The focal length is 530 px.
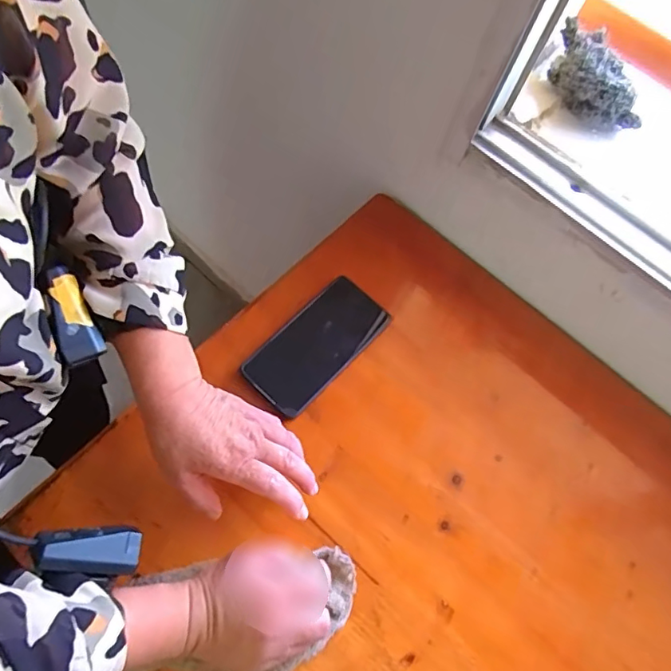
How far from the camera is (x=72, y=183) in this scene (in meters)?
0.339

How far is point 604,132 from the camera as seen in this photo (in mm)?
593

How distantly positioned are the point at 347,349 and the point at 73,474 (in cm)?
29.4

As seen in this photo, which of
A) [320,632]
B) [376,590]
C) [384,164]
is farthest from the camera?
[384,164]

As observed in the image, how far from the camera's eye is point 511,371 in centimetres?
58.4

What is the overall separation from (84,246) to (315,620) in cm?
33.3

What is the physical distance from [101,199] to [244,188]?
375mm

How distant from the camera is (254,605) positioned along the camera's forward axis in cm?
40.3

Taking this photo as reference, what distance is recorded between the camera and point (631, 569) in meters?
0.507

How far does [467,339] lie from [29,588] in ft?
1.509

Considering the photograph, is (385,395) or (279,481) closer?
(279,481)

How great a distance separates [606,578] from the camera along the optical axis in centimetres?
50.0

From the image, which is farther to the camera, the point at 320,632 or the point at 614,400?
the point at 614,400

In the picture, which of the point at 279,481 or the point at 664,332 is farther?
the point at 664,332

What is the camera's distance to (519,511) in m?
0.517

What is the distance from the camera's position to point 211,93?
0.620 m

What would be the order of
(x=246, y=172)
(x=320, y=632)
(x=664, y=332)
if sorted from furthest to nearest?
(x=246, y=172) > (x=664, y=332) > (x=320, y=632)

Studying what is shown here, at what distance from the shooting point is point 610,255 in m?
0.512

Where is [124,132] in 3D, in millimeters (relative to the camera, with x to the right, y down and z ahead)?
(-139, -134, 343)

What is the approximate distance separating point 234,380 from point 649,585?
17.40 inches

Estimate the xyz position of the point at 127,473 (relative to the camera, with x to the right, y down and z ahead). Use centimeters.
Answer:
(-19.6, 13.0, 48.4)

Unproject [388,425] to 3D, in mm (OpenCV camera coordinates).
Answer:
(55, 93, 540)

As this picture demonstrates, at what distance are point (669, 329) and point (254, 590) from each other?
0.452m
